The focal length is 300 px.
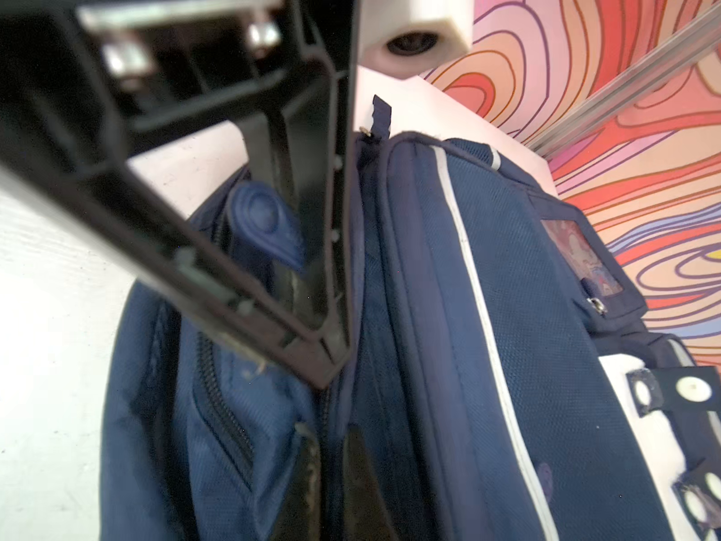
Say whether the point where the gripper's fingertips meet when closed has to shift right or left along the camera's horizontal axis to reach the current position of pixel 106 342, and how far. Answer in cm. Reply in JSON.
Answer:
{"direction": "left", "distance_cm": 12.2}

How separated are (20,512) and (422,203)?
0.213 metres

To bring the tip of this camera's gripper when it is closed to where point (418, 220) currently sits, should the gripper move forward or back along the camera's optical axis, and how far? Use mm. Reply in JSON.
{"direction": "forward", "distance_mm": 57}

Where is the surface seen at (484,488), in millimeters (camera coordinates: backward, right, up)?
(-111, 43, -72)

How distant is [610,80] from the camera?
0.495m

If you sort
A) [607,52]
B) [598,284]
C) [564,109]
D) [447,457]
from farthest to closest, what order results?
[564,109] → [607,52] → [598,284] → [447,457]

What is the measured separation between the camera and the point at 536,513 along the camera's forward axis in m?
0.117

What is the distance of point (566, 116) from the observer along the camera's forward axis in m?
0.547

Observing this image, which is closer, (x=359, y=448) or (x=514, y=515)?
(x=359, y=448)

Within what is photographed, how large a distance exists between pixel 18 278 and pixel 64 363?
0.044 m

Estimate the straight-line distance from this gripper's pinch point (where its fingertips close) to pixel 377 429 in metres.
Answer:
0.020

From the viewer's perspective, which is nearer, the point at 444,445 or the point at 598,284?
the point at 444,445

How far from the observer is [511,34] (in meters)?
0.447

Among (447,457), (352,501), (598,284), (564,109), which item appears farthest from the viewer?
(564,109)

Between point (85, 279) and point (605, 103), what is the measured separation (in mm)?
694

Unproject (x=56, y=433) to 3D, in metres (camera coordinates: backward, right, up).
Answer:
(-0.123, -0.134, -0.067)

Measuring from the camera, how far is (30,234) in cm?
14.0

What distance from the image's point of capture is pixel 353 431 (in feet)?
0.288

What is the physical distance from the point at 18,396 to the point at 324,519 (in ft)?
0.500

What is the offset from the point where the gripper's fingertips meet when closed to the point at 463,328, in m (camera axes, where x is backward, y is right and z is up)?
(-0.039, 0.050, 0.027)

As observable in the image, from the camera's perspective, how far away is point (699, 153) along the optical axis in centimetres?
42.7

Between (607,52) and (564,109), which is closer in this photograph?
(607,52)

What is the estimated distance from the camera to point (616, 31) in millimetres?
441

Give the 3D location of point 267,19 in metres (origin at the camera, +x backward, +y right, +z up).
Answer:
(-0.053, -0.017, 0.042)

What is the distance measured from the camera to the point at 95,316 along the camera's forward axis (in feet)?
0.473

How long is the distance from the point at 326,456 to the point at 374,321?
0.182 feet

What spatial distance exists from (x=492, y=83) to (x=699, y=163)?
28.4 cm
